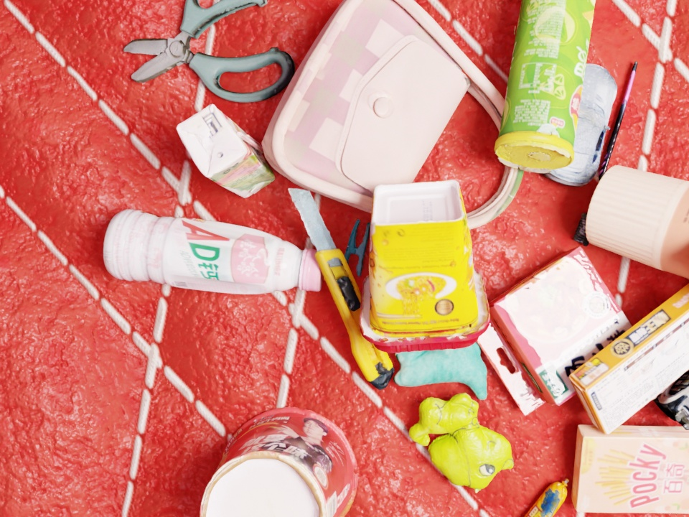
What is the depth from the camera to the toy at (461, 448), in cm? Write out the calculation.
Edges: (425, 398), (491, 481)
Physical size across the line of sight ≈ 10.2 cm
Apparent size = √((491 − 425)² + (481 − 398)²) = 106 px
Focal length ≈ 660 px
Depth = focal length × physical size / apparent size = 660 × 10.2 / 106 = 63.5 cm
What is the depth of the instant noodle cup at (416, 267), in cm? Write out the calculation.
Edges: (424, 182), (424, 350)
Physical size across the line of sight ≈ 14.8 cm
Apparent size = 350 − 182 = 168 px
Depth = focal length × physical size / apparent size = 660 × 14.8 / 168 = 58.1 cm
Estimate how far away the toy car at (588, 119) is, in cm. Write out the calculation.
Edges: (607, 69), (564, 185)
Physical size across the line of sight ≈ 11.9 cm
Apparent size = √((607 − 564)² + (185 − 69)²) = 124 px
Depth = focal length × physical size / apparent size = 660 × 11.9 / 124 = 63.3 cm
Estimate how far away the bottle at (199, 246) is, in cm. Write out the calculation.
Edges: (103, 240), (319, 271)
Physical size across the line of sight ≈ 20.8 cm
Apparent size = √((319 − 103)² + (271 − 240)²) = 218 px
Depth = focal length × physical size / apparent size = 660 × 20.8 / 218 = 63.0 cm
